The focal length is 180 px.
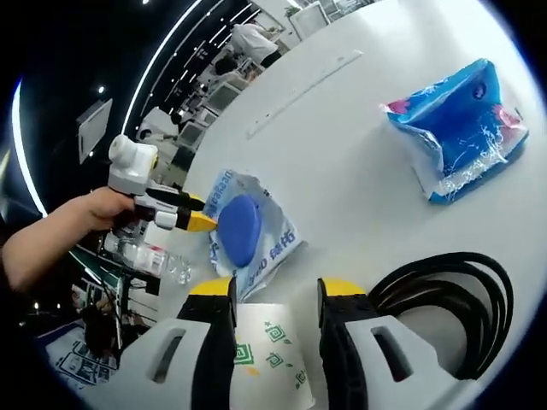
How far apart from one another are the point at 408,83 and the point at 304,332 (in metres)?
0.268

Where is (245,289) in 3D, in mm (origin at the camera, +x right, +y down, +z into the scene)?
(-29, 82, 155)

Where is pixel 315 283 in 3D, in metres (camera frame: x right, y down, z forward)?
(0.031, 0.063, 0.128)

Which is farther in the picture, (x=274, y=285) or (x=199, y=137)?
(x=199, y=137)

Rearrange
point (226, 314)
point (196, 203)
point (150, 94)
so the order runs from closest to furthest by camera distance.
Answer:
1. point (226, 314)
2. point (196, 203)
3. point (150, 94)

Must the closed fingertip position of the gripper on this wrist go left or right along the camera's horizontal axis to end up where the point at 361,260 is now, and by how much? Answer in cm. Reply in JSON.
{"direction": "right", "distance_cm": 4.7}

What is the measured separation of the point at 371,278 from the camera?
0.100 metres

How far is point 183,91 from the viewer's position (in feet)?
8.415

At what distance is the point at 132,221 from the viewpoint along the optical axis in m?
0.210

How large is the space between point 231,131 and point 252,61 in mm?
2301

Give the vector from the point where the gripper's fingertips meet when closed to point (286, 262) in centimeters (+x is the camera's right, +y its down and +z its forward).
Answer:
(-0.2, -0.1, 2.8)

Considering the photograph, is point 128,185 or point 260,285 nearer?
point 260,285

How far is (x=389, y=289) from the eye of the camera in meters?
0.082

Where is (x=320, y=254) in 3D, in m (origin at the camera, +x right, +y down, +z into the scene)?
(0.035, 0.041, 0.136)

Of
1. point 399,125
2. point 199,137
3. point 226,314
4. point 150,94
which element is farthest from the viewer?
point 150,94

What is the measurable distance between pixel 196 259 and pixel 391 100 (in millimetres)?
382

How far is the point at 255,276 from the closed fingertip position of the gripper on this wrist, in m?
0.040

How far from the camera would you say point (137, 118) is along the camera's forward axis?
374.1 centimetres

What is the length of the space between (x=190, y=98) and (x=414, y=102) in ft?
11.942

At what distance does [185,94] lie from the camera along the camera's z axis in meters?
2.620

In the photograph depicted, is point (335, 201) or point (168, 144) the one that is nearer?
point (335, 201)

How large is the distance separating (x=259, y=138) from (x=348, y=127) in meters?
0.190

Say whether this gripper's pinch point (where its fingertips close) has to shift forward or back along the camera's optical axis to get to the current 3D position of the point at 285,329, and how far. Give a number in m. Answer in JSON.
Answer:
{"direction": "back", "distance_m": 0.028}

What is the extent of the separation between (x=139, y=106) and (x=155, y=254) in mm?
5589

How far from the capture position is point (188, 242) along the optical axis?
36.7 cm

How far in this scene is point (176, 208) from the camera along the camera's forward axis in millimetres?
233

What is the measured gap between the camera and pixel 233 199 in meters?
0.249
